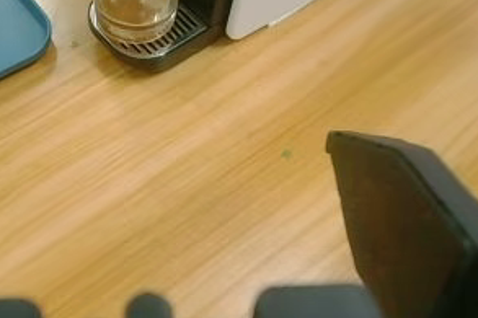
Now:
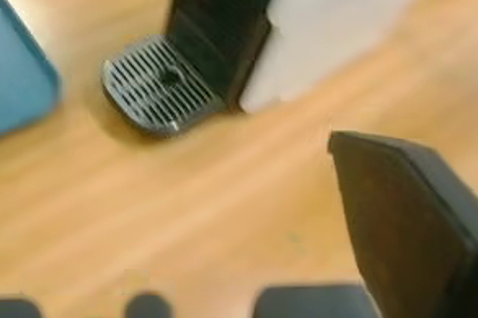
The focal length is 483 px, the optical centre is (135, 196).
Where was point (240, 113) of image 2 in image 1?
[227, 40]
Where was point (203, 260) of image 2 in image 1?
[197, 178]
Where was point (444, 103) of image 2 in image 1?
[435, 16]
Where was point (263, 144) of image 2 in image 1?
[252, 68]
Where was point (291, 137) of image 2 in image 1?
[279, 60]
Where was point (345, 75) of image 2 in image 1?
out of view
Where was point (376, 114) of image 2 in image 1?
[364, 32]
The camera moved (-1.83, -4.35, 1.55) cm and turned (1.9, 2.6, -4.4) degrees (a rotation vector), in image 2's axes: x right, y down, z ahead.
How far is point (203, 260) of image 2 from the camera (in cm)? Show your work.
Match in image 1: (197, 178)
Lens distortion: small
Without the rotation = (197, 178) rotated by (-1.9, -2.6, 4.4) degrees = (175, 198)
Disparity in y = 198 - 260 = -62 px
Pixels from centre = 198 - 196 = 2 px
Depth = (focal length · move down - pixels from centre · move ahead) / disparity = (483 · (-4.35) - 2 · 1.55) / (-62) = (-2101.05 - 3.1) / (-62) = -2104.15 / (-62) = 33.9 cm
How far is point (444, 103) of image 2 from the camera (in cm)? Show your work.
Match in image 1: (435, 16)
Lens distortion: small
Without the rotation = (435, 16) rotated by (-1.9, -2.6, 4.4) degrees = (414, 60)
Disparity in y = 60 - 103 = -43 px
Pixels from centre = 60 - 196 = -136 px
Depth = (focal length · move down - pixels from centre · move ahead) / disparity = (483 · (-4.35) - (-136) · 1.55) / (-43) = (-2101.05 - (-210.8)) / (-43) = -1890.25 / (-43) = 44.0 cm
